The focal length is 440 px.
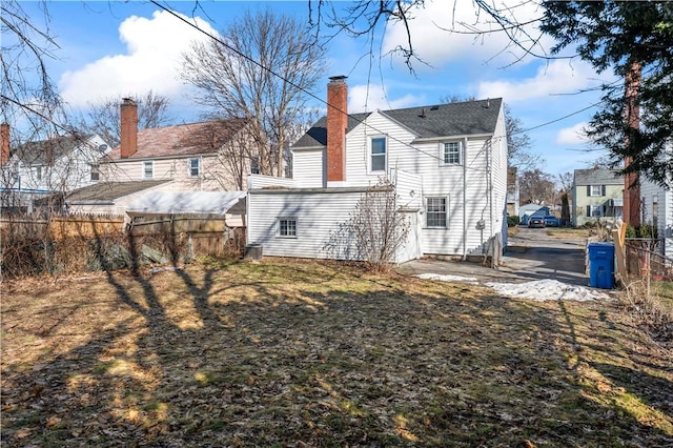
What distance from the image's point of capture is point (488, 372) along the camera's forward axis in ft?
18.5

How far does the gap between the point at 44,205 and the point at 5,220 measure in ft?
6.75

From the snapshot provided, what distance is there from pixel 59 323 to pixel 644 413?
8743mm

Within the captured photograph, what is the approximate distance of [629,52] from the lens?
6.18 m

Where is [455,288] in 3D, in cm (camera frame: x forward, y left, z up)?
(1242, -334, -181)

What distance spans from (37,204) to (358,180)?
12738mm

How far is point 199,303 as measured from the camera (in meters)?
9.85

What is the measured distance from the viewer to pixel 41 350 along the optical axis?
6.37m

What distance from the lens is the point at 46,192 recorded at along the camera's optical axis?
48.3 feet

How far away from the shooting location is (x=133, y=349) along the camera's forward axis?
6.48 meters

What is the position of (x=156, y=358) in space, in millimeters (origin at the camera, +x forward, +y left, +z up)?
(6105, 2481, -1844)

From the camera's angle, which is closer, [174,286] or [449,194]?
[174,286]

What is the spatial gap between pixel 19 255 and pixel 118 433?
10.3 metres

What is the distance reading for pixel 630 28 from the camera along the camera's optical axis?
224 inches

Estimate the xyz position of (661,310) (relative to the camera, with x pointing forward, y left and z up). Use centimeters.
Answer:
(845, -619, -165)

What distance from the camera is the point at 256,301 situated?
10172 mm

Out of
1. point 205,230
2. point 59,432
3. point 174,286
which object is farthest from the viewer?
point 205,230

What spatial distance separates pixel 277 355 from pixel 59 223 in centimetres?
1000

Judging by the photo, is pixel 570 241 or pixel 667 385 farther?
pixel 570 241

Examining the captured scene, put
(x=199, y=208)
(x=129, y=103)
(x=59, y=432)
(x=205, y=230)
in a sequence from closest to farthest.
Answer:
(x=59, y=432) → (x=205, y=230) → (x=199, y=208) → (x=129, y=103)

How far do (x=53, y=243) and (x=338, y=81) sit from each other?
1418 centimetres

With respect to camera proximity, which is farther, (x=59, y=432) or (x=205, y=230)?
(x=205, y=230)

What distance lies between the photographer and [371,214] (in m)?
16.0
